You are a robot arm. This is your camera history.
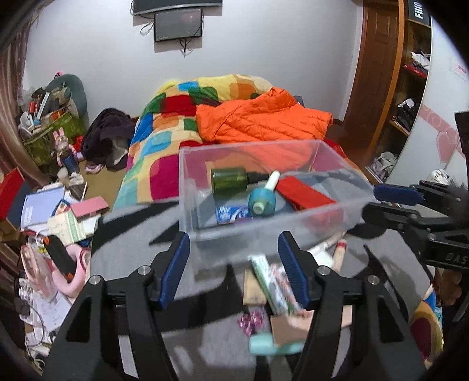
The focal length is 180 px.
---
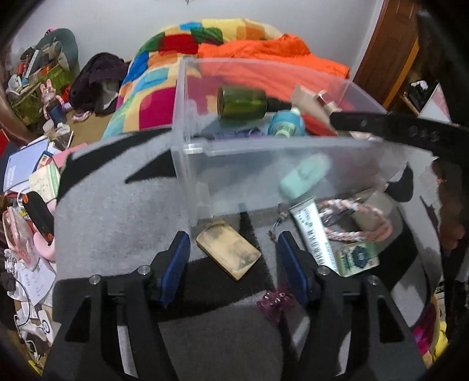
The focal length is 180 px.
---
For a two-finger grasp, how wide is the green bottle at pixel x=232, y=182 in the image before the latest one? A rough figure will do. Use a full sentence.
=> The green bottle at pixel x=232, y=182 in the image before the latest one measures 4 cm across.
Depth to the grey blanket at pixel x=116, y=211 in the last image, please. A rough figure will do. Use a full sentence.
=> The grey blanket at pixel x=116, y=211 in the last image sits 12 cm from the camera.
